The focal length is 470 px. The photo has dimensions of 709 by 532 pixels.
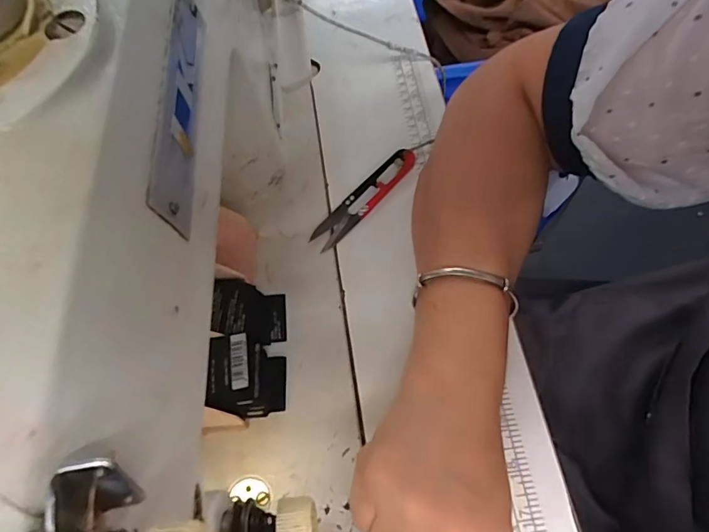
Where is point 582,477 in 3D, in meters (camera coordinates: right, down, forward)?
(0.215, 0.199, 0.439)

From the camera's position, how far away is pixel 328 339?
321mm

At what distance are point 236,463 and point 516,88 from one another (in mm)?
297

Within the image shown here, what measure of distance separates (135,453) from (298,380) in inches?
7.87

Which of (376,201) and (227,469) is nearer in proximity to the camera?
(227,469)

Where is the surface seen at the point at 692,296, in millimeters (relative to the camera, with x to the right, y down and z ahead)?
(337, 30, 465)

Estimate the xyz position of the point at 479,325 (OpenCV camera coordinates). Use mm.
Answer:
(70, 33, 259)

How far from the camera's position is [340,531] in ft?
0.88

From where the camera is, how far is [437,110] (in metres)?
0.39

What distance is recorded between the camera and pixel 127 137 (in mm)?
135

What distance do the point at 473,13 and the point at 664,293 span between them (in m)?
0.39

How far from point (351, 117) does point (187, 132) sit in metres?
0.25

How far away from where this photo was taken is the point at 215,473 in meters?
0.29

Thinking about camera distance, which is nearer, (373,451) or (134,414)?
(134,414)

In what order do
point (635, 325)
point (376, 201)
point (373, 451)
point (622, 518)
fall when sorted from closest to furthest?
point (373, 451) → point (376, 201) → point (622, 518) → point (635, 325)

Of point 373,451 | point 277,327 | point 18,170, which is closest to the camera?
point 18,170

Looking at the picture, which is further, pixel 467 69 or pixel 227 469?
pixel 467 69

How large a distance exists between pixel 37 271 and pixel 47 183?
0.02 m

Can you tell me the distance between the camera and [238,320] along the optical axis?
11.70 inches

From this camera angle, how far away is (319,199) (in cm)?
37.3

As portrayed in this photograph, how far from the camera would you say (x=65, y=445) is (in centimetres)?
9.4

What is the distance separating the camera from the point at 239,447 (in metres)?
0.29

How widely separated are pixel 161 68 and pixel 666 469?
1.448ft
